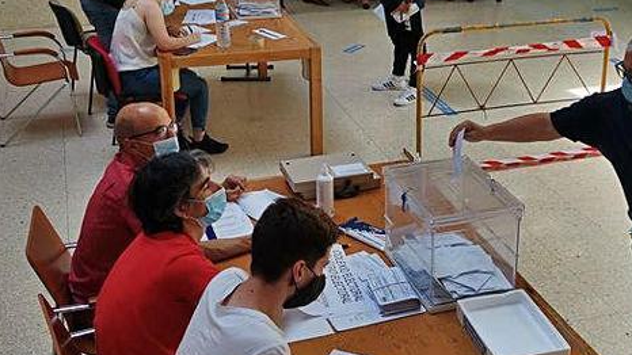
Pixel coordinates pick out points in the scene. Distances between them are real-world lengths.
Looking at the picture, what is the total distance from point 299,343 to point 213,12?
13.7 ft

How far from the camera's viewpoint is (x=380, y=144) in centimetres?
599

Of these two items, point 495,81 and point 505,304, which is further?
point 495,81

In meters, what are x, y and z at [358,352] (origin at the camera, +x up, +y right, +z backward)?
(-0.51, 0.13, -2.49)

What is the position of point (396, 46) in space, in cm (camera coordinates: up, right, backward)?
(106, 66, -690)

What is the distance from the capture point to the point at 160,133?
3.39m

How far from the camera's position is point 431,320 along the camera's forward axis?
261cm

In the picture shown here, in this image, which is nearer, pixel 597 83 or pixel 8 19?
pixel 597 83

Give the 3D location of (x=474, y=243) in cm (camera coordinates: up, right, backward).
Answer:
(-22, 53, -284)

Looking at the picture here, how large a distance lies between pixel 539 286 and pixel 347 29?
519 centimetres

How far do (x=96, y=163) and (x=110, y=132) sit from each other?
0.59 metres

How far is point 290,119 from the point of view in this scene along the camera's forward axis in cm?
654

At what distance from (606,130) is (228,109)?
4284 millimetres

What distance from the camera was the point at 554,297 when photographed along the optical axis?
163 inches

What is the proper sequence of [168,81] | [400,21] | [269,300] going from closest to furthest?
1. [269,300]
2. [168,81]
3. [400,21]

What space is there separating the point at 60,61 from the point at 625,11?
632 cm

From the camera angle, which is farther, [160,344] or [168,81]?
[168,81]

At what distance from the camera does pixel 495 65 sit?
25.2 ft

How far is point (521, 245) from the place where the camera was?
4.60m

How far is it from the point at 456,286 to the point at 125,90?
3.46 metres

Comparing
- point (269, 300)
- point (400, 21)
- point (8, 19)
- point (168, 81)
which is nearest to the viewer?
point (269, 300)

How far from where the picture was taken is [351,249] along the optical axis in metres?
3.03

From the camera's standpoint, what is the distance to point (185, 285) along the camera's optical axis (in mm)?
2533
